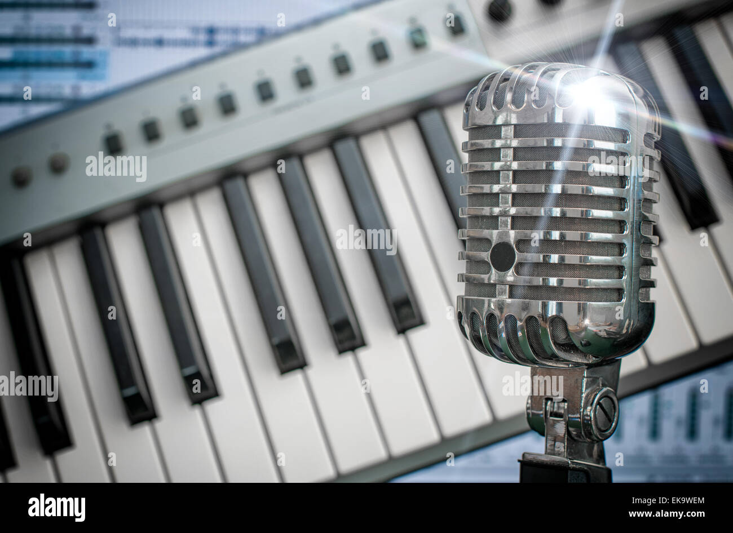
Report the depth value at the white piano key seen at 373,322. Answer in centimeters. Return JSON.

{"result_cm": 34.9}

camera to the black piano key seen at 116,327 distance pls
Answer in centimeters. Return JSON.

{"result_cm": 35.4}

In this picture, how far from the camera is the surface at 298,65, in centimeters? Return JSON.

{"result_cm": 36.9}

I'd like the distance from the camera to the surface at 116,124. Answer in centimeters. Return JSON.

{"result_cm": 37.3}

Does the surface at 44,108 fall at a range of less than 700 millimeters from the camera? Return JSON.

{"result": true}

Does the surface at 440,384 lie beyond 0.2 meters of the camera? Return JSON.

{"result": true}

